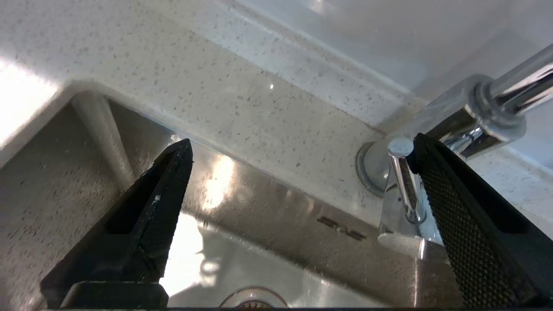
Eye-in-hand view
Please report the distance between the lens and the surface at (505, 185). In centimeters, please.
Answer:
Approximately 40.3 centimeters
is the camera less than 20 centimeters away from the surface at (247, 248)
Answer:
No
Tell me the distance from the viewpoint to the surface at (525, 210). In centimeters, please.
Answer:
Approximately 42.5 centimeters
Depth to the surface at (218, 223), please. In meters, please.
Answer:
Approximately 0.406 meters
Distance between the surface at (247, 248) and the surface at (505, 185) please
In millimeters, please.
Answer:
Approximately 386 millimeters
